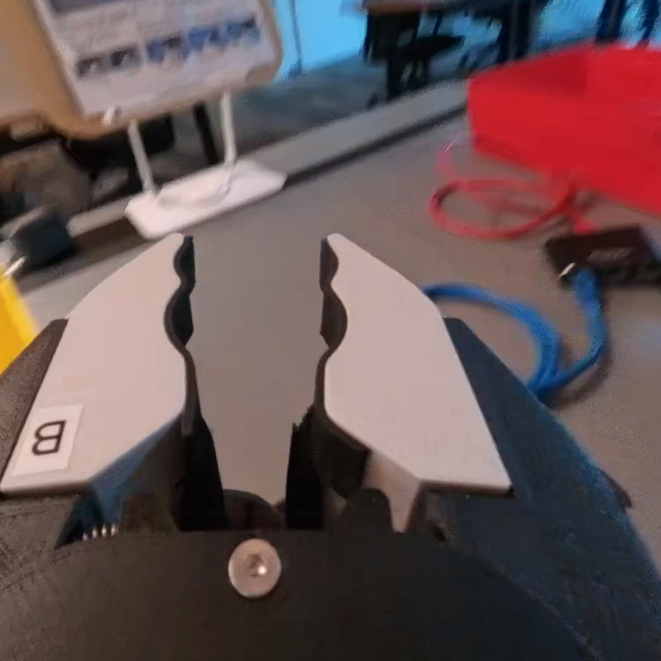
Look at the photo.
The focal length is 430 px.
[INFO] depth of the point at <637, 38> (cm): 347.0
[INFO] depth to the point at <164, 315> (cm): 8.8
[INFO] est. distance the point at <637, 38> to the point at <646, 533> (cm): 454.3
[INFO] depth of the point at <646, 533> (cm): 26.1
